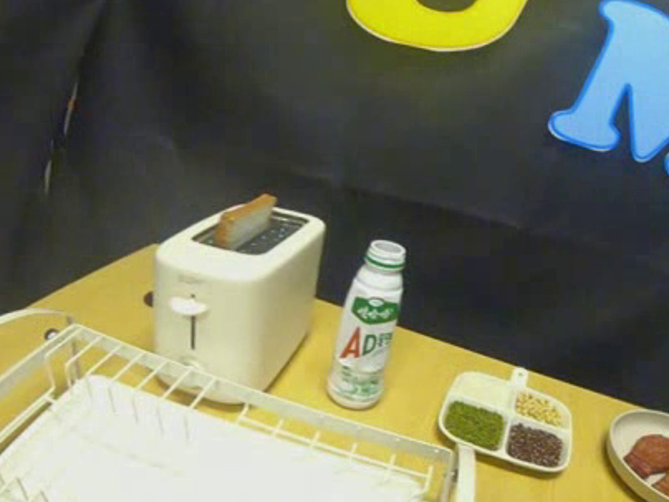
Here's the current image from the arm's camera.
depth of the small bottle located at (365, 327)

50.3 centimetres.

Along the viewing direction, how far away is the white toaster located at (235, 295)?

46.8 centimetres.

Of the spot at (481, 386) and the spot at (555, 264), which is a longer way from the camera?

The spot at (555, 264).

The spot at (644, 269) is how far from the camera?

73.6 centimetres.

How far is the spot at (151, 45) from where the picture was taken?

84.8 centimetres.

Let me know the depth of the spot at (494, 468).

49.9 centimetres.

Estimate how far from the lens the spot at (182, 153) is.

88.7 centimetres.

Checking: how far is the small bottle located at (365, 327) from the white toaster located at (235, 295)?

12.7 centimetres.

